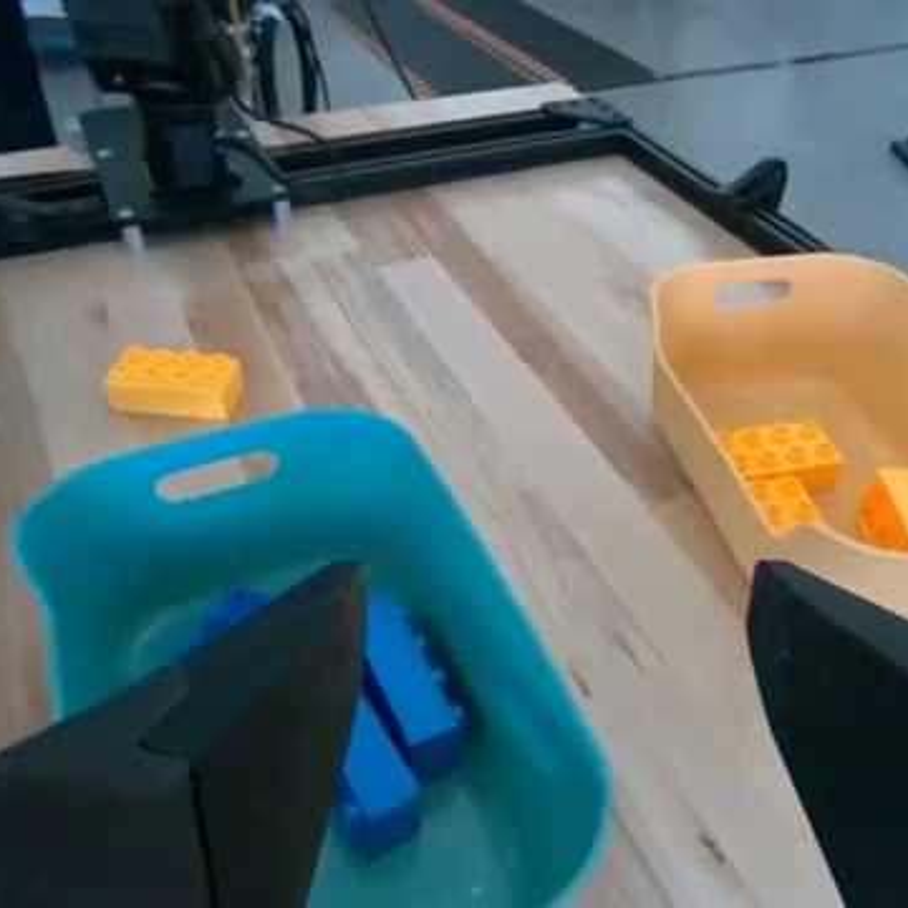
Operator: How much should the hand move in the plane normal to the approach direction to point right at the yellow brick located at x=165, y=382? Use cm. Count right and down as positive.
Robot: (-18.0, 5.7)
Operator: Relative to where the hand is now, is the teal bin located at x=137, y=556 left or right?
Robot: left
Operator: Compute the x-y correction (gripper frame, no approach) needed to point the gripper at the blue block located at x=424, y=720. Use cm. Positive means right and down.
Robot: (-3.1, 12.6)
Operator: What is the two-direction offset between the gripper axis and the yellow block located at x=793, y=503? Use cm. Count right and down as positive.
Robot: (13.3, 9.7)
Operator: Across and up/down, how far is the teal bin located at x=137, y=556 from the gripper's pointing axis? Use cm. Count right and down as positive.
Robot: (-14.8, 9.3)
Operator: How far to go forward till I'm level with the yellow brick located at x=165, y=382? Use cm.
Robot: 32.0
